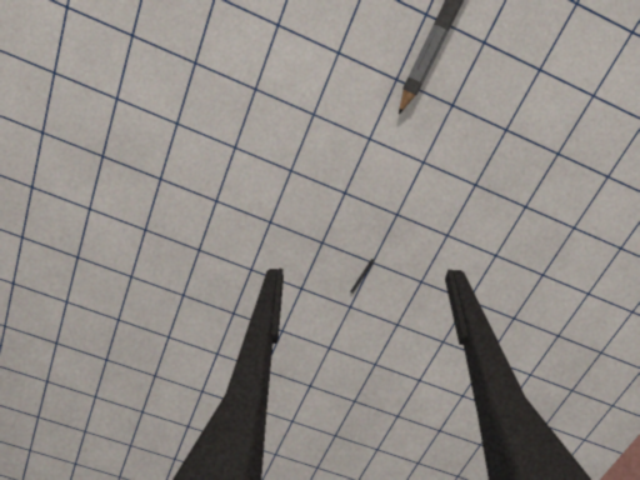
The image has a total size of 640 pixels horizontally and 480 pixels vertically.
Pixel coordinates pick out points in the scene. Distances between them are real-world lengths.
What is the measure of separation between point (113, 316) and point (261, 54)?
23.2 cm

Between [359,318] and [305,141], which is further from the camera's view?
[359,318]

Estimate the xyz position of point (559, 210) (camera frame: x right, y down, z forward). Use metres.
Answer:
(0.173, -0.021, 0.323)

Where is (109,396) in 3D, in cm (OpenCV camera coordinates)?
(-18.1, 13.5, 38.4)

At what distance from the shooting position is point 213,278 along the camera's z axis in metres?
0.343

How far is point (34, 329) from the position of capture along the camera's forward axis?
1.181ft

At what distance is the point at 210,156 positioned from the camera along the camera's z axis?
310mm

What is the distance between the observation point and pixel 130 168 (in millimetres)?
313

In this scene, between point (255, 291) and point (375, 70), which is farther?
point (255, 291)

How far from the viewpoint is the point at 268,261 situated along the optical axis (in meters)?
0.338

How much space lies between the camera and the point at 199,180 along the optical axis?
1.037 feet

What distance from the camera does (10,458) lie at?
0.409 metres

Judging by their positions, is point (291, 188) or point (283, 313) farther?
point (283, 313)

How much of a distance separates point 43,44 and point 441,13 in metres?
0.251

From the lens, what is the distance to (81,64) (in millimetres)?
289

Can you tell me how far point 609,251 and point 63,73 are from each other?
1.327ft

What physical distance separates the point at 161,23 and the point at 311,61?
97 mm
